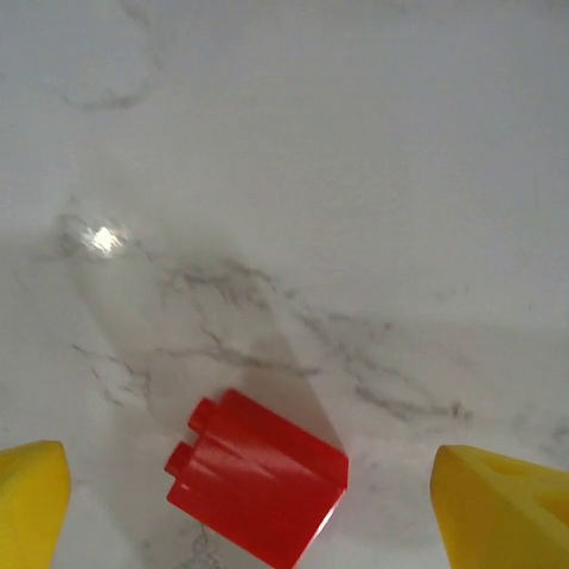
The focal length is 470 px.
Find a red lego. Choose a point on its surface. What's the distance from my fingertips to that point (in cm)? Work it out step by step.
Where the fingertips would meet: at (250, 468), depth ~ 9.3 cm
Red lego: at (257, 477), depth ~ 11.8 cm
Forward = object depth - fingertip depth = 11.8 - 9.3 = 2.5 cm
Right of the fingertips ~ 0.2 cm
Down from the fingertips ~ 1.2 cm
Total distance = sqrt(forward**2 + right**2 + down**2) = sqrt(2.5**2 + 0.2**2 + 1.2**2) = 2.8 cm
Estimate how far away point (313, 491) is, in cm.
11.5
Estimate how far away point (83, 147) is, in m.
0.131
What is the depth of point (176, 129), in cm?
12.4
